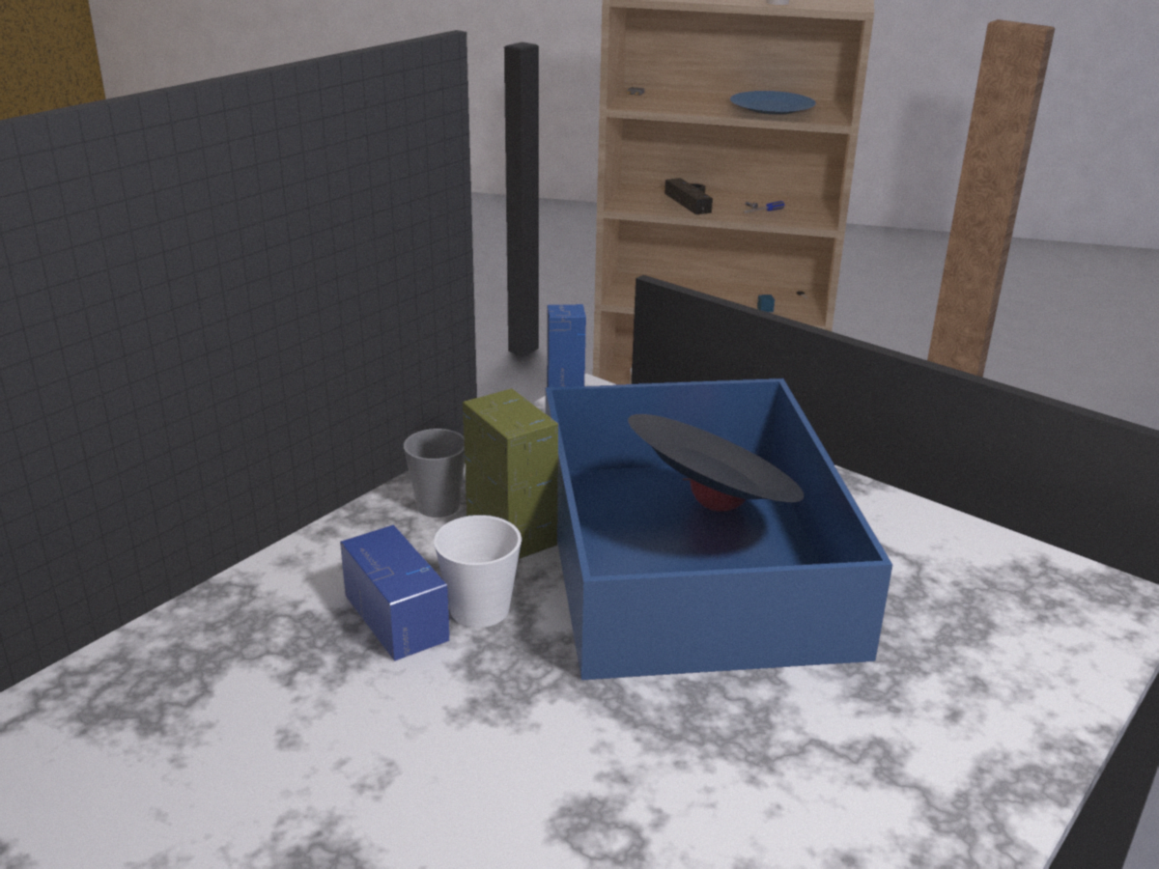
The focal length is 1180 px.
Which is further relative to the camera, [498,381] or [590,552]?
[498,381]

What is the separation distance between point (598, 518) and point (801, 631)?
1.073 ft

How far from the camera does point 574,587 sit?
1.192 m

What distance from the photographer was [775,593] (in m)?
1.133

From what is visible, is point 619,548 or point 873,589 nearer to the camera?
point 873,589

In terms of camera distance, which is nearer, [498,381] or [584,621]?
[584,621]

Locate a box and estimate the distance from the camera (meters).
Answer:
[395, 592], 1.159 meters

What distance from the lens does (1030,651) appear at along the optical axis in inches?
47.63

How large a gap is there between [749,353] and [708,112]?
1.337 meters

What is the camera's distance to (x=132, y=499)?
4.818ft

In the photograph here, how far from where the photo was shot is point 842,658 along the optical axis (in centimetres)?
118.4

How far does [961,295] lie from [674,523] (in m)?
2.017

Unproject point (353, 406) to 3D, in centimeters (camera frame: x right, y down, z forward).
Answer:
(-33.1, -4.2, 172.5)

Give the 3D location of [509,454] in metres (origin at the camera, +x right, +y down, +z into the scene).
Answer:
(-0.075, 0.021, 1.260)

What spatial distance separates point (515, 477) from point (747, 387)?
35.5cm

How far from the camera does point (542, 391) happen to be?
10.782 feet

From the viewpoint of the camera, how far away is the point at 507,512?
4.254 ft

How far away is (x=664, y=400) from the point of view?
4.810ft
